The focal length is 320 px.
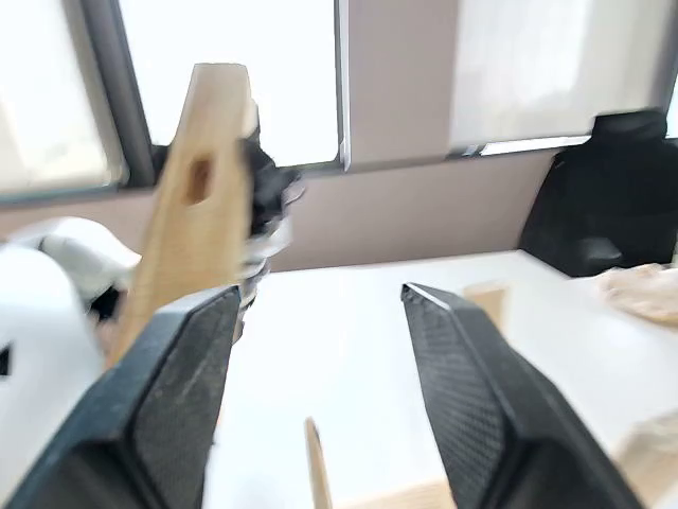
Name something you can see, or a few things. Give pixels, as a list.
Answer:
- tall windows (286, 80)

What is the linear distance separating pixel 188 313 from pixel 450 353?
5.8 cm

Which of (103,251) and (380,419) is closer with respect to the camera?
(103,251)

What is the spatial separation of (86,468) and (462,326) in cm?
7.0

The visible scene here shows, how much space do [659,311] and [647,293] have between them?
0.049 m

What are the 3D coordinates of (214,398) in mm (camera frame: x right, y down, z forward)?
(-30, 32, 81)

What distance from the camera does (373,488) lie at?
0.360m

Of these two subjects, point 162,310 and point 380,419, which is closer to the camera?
point 162,310

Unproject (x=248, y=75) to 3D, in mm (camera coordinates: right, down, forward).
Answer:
(-53, -124, 203)

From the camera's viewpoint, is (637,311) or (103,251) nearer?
(103,251)

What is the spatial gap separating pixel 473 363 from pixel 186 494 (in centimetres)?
6.3

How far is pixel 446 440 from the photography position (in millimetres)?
74

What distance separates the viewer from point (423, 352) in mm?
89

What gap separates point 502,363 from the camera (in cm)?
6.1

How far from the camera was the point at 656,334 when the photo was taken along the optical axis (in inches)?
21.27

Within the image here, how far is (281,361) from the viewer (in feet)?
1.894

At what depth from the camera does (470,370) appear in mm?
62

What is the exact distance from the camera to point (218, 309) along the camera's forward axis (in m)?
0.085
